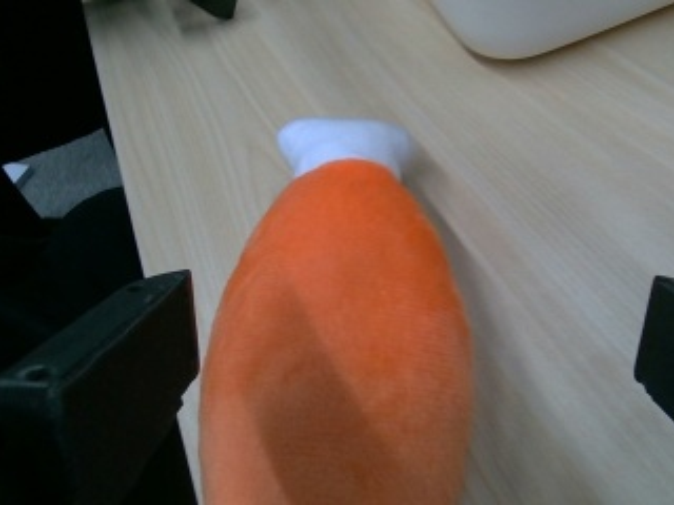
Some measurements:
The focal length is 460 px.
**Question:** Point (653, 421) — depth?
**Answer:** 12.1 centimeters

**Question:** Which one is more distant from the lens: point (437, 276) or point (97, 38)?
**Answer:** Point (97, 38)

**Question:** Now determine: the drumstick located at (340, 325) or point (207, 106), which is farther from the camera?
**Answer:** Point (207, 106)

**Question:** Point (525, 234): more than 10 centimeters from the lens or not?
**Answer:** Yes

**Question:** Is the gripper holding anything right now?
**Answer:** No, its jaws are open

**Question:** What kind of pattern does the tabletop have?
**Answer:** Light wood grain

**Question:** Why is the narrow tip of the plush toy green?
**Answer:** The narrow tip isn't green; it's white.

